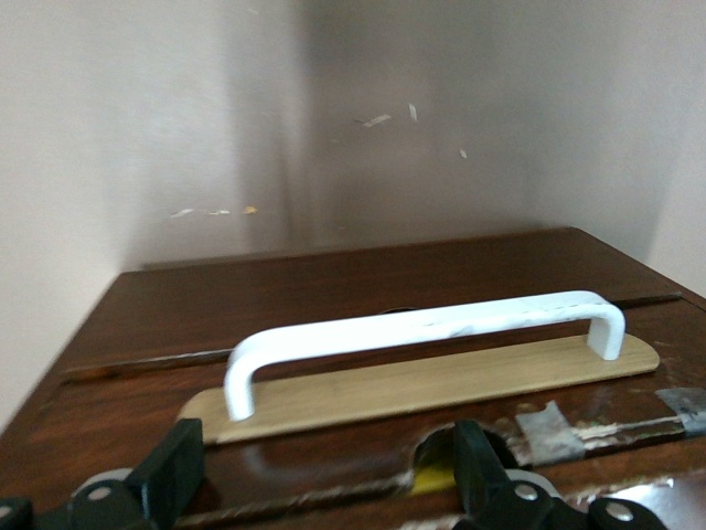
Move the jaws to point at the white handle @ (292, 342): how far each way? 13 millimeters left and 36 millimeters up.
